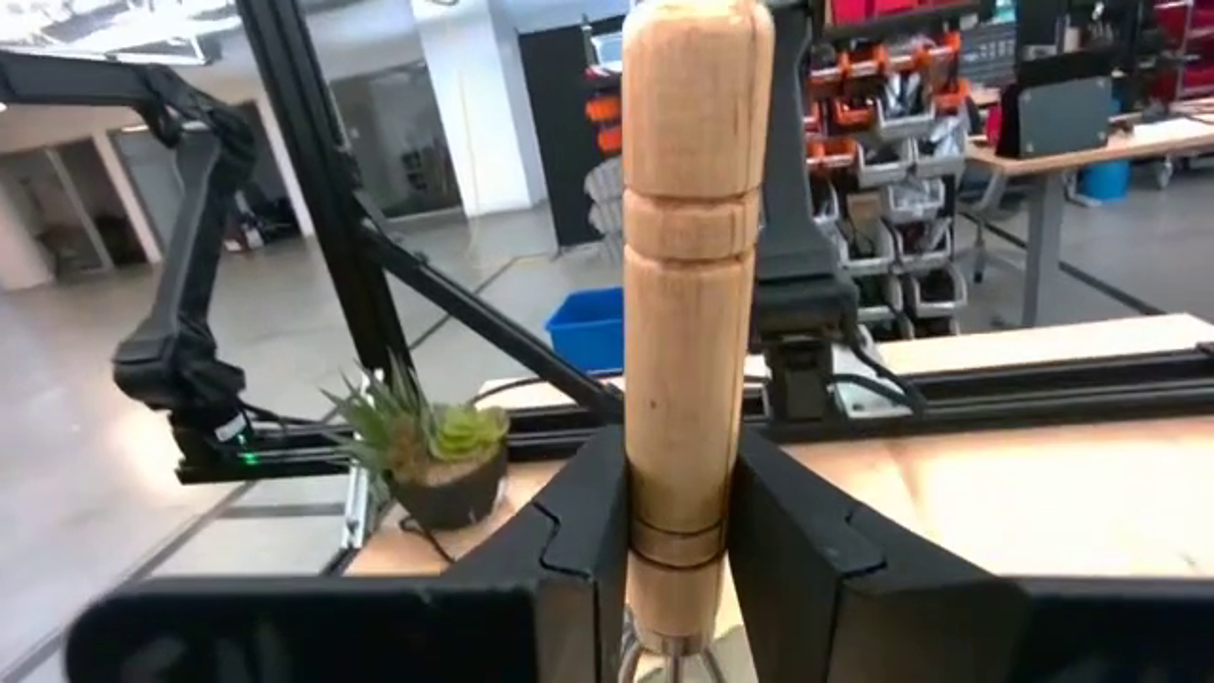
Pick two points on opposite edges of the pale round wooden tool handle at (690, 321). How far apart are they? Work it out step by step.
True span ≈ 1.6 cm
Edge pixels: (627, 319), (748, 324)
Span in pixels = √((748 − 627)² + (324 − 319)²) = 121 px
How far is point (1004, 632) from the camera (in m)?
0.037
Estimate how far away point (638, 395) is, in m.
0.085
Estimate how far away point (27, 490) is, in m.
2.869
